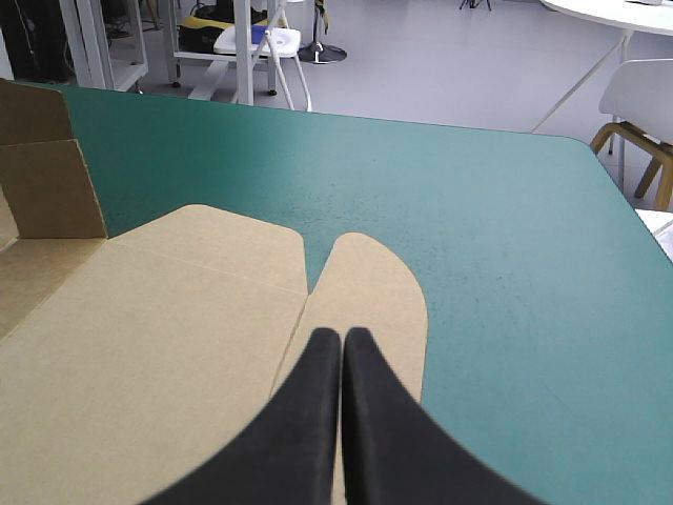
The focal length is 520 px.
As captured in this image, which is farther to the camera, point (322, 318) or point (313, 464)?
point (322, 318)

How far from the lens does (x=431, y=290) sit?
18.01 inches

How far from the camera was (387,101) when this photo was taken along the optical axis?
2.772m

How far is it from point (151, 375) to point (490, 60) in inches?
142.00

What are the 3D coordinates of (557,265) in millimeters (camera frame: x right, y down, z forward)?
(216, 37, 507)

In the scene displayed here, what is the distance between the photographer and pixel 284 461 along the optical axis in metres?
0.069

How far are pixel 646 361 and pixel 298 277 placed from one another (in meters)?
0.287

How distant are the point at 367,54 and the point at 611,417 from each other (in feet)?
10.930

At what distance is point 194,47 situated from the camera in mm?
2627

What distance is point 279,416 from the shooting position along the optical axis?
8.1 centimetres

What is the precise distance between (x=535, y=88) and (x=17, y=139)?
3.082 m

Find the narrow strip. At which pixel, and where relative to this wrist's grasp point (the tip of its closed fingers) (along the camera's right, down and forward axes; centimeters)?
[368,285], offset (2.8, 1.8, 33.2)

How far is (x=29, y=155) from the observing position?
0.432m

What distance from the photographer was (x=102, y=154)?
2.013 ft

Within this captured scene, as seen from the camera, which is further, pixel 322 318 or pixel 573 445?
pixel 322 318

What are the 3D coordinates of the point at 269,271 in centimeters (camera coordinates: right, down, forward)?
(-5.8, 3.9, 46.0)

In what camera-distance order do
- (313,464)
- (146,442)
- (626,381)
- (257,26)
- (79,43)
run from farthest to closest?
1. (257,26)
2. (79,43)
3. (626,381)
4. (146,442)
5. (313,464)

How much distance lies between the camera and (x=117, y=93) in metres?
0.773
